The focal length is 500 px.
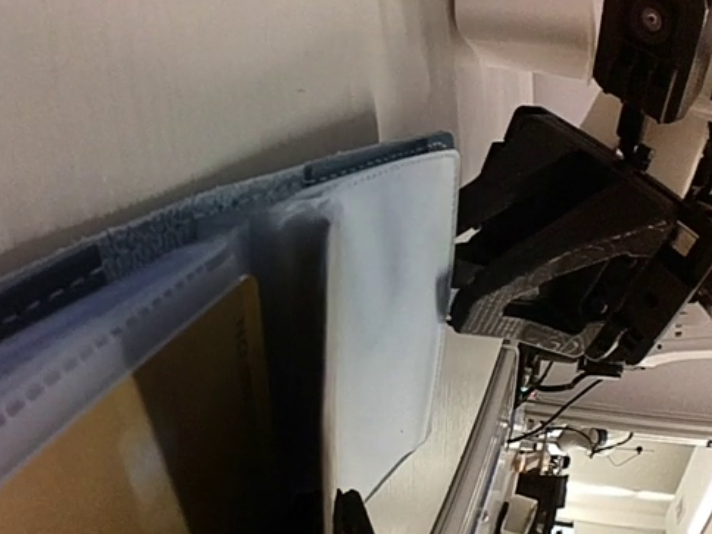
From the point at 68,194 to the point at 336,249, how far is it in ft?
0.164

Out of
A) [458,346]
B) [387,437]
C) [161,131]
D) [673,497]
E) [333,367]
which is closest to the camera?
[161,131]

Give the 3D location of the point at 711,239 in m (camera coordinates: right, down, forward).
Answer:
(0.126, -0.009, 0.147)

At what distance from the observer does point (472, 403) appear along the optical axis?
34.9 centimetres

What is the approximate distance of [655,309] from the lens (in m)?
0.165

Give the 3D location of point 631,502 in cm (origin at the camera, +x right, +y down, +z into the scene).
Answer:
(275.3, 232.1, 410.2)

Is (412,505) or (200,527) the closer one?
(200,527)

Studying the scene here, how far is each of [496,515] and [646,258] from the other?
0.640 meters

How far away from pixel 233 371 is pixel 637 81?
15.2cm

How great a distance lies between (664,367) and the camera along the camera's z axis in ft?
2.404

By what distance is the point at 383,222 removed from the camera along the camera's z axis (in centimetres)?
10.3

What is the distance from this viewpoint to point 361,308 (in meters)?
0.104

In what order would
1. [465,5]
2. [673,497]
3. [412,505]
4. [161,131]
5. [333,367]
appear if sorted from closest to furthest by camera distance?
[161,131] → [333,367] → [465,5] → [412,505] → [673,497]

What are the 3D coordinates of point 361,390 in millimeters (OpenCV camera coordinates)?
(1, 28, 113)

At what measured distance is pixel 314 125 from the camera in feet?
0.338

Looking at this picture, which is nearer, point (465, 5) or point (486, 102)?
point (465, 5)

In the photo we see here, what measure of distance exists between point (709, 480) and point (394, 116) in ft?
17.964

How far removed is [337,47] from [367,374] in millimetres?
76

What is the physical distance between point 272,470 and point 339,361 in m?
0.026

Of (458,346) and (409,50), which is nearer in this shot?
(409,50)

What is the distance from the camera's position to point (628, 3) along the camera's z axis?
12.9 cm

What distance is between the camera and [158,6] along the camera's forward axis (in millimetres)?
60

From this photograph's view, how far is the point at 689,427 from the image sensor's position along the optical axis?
0.727 meters
